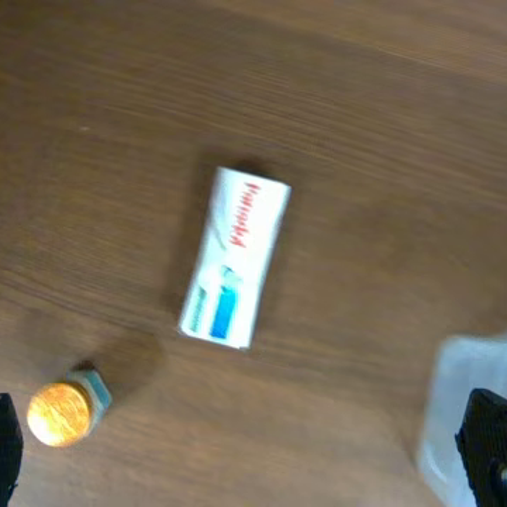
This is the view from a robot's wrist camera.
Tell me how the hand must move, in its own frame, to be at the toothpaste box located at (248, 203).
0.1in to the right; 1.6in down; 9.5in forward

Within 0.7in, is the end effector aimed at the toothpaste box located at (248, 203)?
nope

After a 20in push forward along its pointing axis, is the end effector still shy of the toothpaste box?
nope

